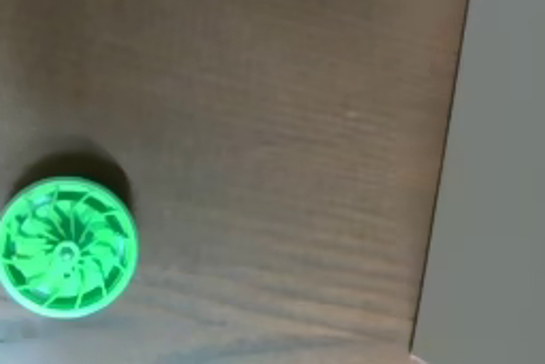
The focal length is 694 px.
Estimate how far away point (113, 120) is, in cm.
27.5
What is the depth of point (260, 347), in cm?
30.1
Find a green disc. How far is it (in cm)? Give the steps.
Pixel: (66, 245)
Edge pixels: (66, 177), (66, 318)
Size in pixels = 318 − 177 = 141 px
Real size ≈ 5.1 cm
Depth = focal length × real size ÷ size in pixels = 694 × 5.1 ÷ 141 = 25.1 cm
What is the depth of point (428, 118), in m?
0.313
